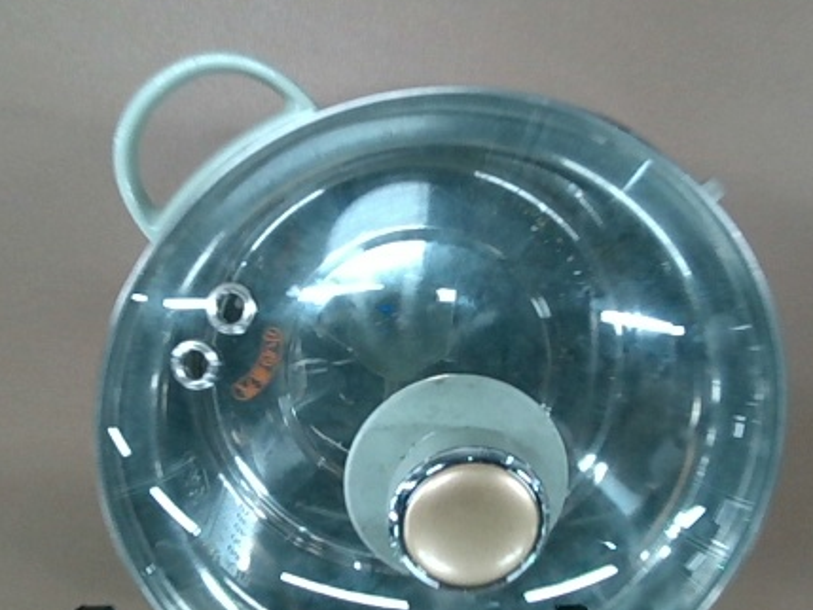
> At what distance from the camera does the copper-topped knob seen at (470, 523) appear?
20.2 cm
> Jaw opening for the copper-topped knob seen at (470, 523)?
4.1 cm
